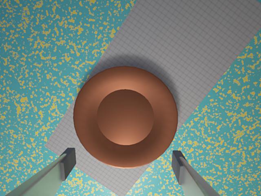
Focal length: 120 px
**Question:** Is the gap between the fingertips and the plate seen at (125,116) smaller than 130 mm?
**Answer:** no

